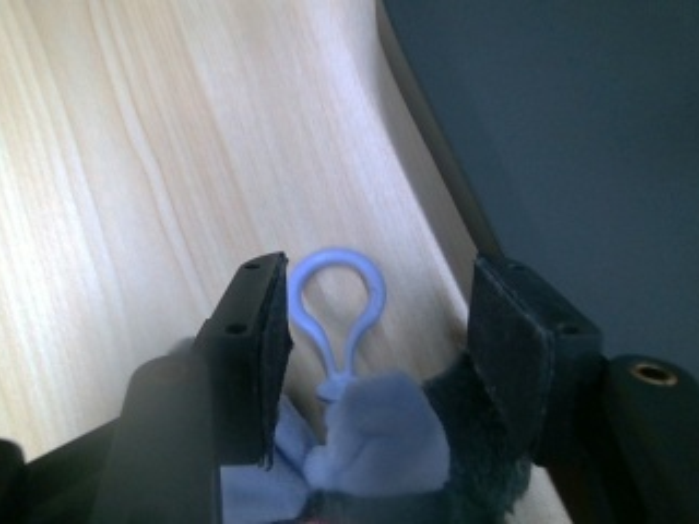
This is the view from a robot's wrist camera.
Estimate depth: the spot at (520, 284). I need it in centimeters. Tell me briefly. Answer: The spot at (520, 284) is at a depth of 8.5cm.
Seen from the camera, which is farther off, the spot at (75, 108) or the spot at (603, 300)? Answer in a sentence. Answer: Of the spot at (75, 108) and the spot at (603, 300), the one sitting further away is the spot at (75, 108).
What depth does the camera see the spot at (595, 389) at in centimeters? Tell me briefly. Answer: From the lens, the spot at (595, 389) is about 7.0cm away.
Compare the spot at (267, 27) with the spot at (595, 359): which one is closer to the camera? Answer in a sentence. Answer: Of the spot at (267, 27) and the spot at (595, 359), the camera is closer to the spot at (595, 359).
